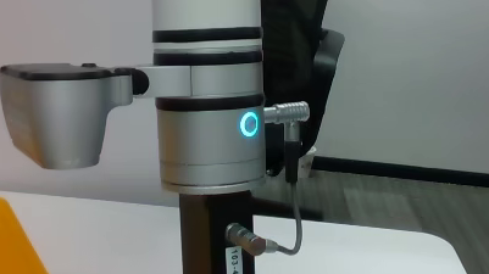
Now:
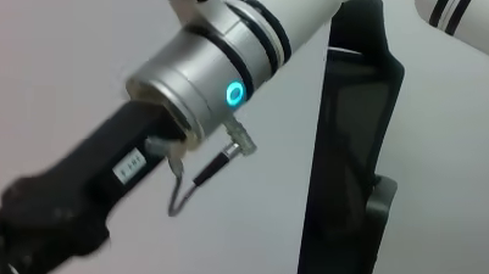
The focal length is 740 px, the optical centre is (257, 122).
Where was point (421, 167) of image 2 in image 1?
[368, 19]
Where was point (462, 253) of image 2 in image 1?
[407, 103]
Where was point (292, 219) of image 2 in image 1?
hidden
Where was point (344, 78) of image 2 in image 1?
out of view
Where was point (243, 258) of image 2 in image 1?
hidden
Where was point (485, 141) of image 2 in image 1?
out of view
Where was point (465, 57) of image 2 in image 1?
out of view
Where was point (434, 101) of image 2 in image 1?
out of view
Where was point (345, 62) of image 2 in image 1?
out of view
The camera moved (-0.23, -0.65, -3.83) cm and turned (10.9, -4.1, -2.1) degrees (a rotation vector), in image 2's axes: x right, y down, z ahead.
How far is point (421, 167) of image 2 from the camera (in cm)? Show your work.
Same point in image 1: (368, 19)
Lens distortion: small
Without the rotation = (368, 19) rotated by (-10.9, 4.1, 2.1) degrees = (423, 165)
Disparity in x = 423 - 421 = 2 px, too small to triangulate
Depth by eye: about 275.8 cm
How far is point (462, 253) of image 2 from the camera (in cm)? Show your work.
Same point in image 1: (407, 103)
Lens distortion: small
Without the rotation = (407, 103) rotated by (-10.9, 4.1, 2.1) degrees = (464, 253)
Disparity in x = 464 - 462 = 2 px, too small to triangulate
Depth by eye: about 281.8 cm
